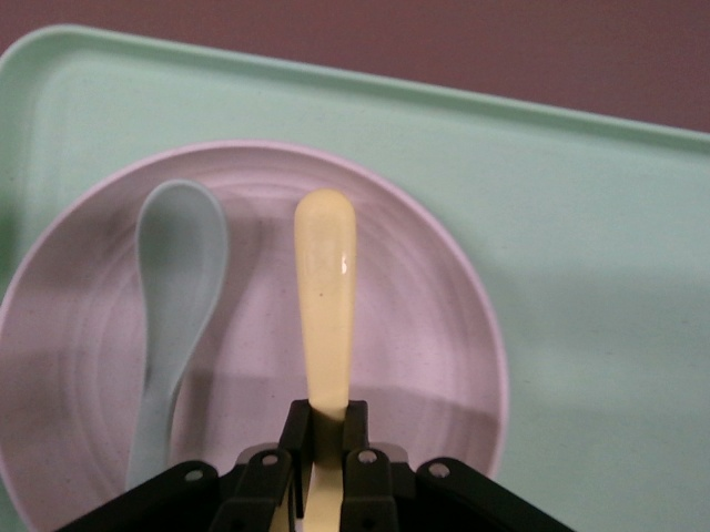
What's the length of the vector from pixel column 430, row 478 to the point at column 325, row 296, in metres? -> I'd say 0.063 metres.
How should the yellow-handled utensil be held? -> Grip it firmly by its smooth handle so it doesn't slip or twist.
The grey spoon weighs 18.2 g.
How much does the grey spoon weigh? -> The grey spoon weighs 18.2 g.
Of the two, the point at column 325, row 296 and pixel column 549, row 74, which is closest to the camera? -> Looks like the point at column 325, row 296.
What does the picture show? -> A black gripper holds a utensil with a pale yellow handle over a pink dish, which has a grey spoon in it and sits on a light green tray.
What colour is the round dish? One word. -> Pink
